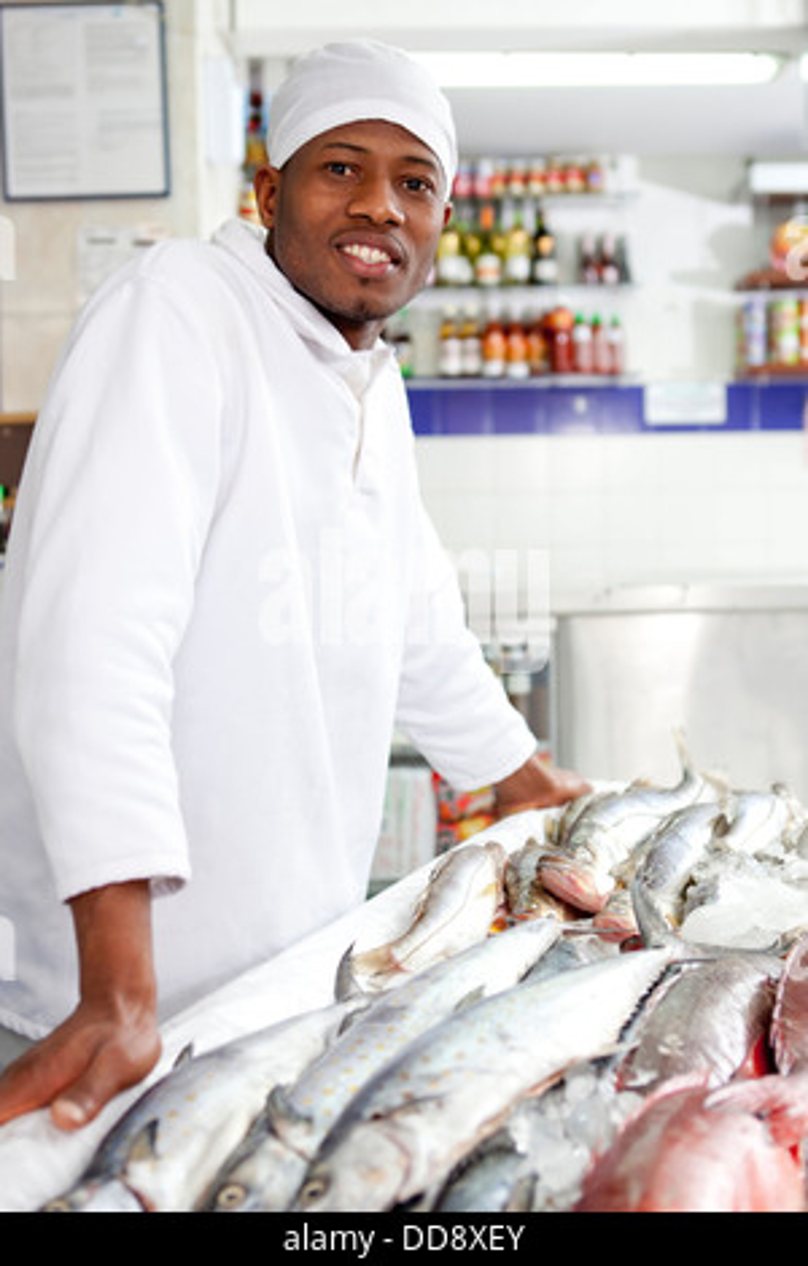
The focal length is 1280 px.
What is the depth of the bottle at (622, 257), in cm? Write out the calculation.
Edges: (618, 236), (625, 285)
Real span: about 22.9 cm
Span in the image = sqrt((625 - 618)^2 + (285 - 236)^2) = 49 px
Distance = focal length * real span / span in the image = 1280 * 22.9 / 49 = 598.2 cm
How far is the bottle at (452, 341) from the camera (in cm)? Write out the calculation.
Edges: (451, 311), (450, 378)
Real span: about 30.7 cm
Span in the image = sqrt((451 - 450)^2 + (378 - 311)^2) = 67 px
Distance = focal length * real span / span in the image = 1280 * 30.7 / 67 = 586.5 cm
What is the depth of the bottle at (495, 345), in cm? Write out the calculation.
Edges: (493, 319), (493, 378)
Real span: about 26.9 cm
Span in the image = 378 - 319 = 59 px
Distance = focal length * real span / span in the image = 1280 * 26.9 / 59 = 583.6 cm
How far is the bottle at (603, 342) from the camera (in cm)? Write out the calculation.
Edges: (601, 317), (602, 375)
Real span: about 26.9 cm
Span in the image = sqrt((602 - 601)^2 + (375 - 317)^2) = 58 px
Distance = focal length * real span / span in the image = 1280 * 26.9 / 58 = 593.7 cm
